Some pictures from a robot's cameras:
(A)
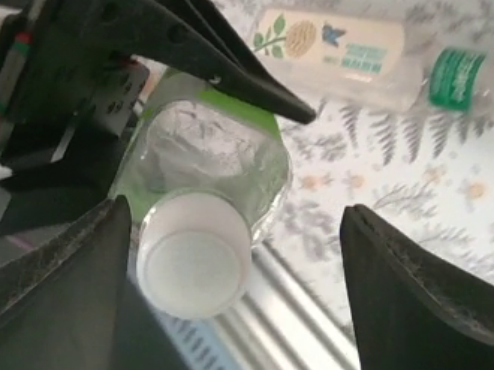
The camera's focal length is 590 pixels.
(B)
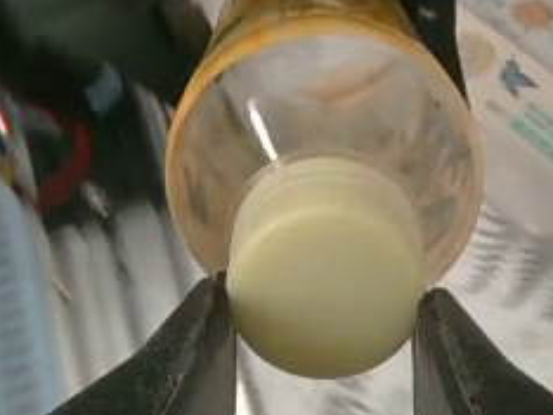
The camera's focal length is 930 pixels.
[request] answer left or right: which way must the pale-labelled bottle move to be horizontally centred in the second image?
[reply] left
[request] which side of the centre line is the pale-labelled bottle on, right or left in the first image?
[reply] right
